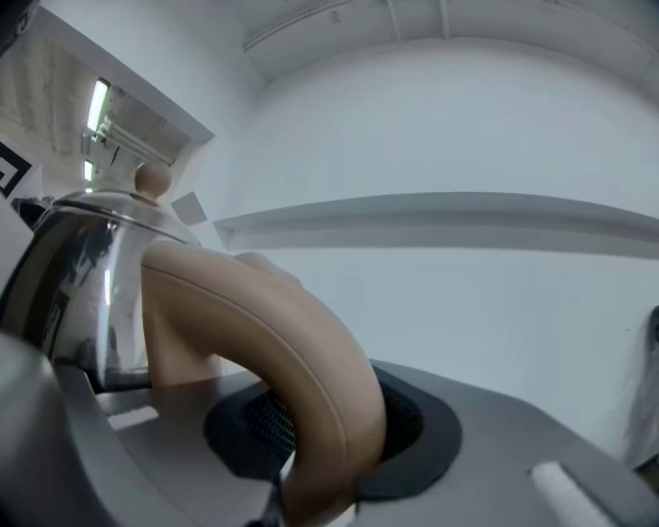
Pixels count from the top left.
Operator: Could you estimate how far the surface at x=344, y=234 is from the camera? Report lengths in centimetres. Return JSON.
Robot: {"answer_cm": 85.5}
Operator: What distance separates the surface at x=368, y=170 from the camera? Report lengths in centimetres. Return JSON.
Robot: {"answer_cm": 70.3}
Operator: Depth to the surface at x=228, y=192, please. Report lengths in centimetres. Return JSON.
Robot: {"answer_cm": 110.9}
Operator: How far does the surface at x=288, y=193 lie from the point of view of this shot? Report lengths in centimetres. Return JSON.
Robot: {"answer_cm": 85.4}
